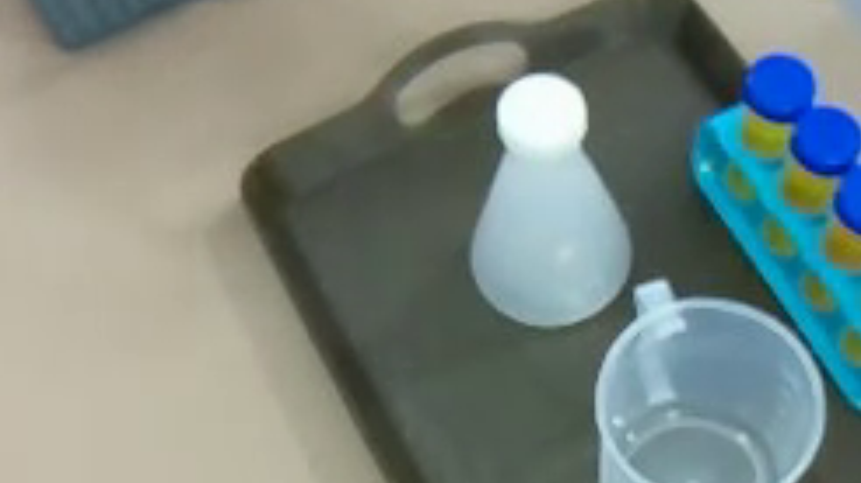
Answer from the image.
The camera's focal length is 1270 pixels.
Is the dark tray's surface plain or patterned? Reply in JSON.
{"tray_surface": "plain"}
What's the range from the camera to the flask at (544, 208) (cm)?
58.7 cm
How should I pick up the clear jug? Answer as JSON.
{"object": "clear jug", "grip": "handle", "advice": "Hold it by the handle and keep it upright while lifting."}
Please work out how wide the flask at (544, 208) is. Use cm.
6.7 cm
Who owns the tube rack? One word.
Unknown
